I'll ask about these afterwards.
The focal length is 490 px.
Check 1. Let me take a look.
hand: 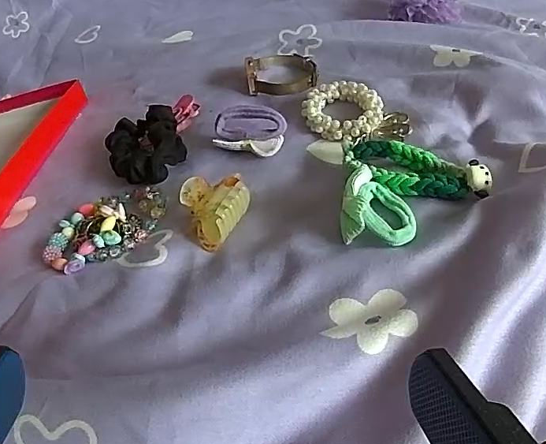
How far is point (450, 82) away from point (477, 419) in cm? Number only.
29.9
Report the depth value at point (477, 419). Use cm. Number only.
8.4
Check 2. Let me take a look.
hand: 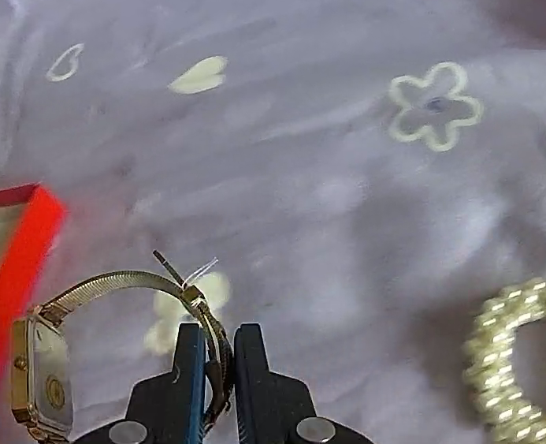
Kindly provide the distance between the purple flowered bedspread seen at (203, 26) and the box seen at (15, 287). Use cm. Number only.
20.8
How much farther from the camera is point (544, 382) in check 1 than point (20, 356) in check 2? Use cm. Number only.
5.4
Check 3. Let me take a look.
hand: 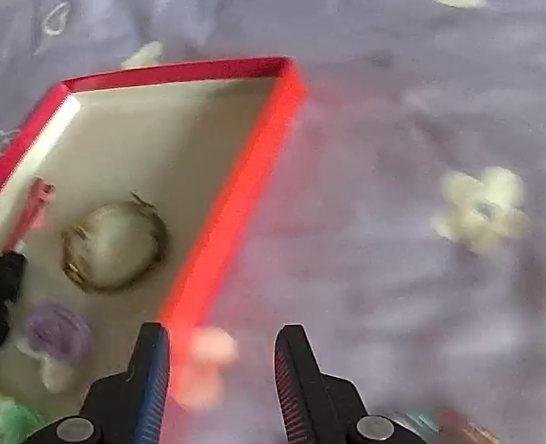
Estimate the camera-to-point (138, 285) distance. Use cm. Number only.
23.9
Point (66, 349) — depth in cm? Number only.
21.4
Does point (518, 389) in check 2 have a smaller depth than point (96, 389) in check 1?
Yes.
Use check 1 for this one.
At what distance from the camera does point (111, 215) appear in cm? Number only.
28.6
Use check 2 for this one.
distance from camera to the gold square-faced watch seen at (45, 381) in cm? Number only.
11.7
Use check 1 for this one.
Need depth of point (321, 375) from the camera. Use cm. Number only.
17.9
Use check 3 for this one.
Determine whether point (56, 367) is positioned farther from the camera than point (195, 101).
No.
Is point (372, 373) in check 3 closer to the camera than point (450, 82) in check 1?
Yes.
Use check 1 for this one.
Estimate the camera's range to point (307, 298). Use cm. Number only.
22.1
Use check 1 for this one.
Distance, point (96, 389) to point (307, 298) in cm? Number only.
10.2
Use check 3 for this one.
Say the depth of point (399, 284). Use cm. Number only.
19.6
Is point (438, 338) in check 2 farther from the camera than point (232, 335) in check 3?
No.
